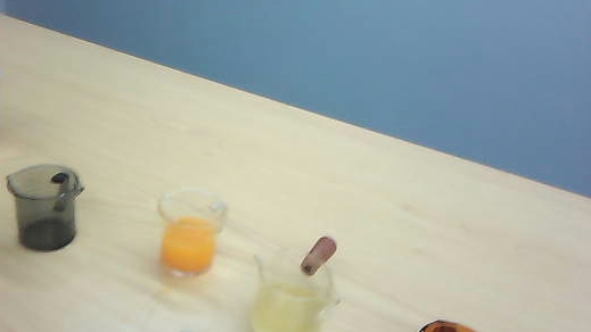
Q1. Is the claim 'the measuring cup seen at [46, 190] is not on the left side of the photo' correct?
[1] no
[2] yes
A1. 1

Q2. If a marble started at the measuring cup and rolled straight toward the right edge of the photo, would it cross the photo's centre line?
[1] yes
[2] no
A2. 1

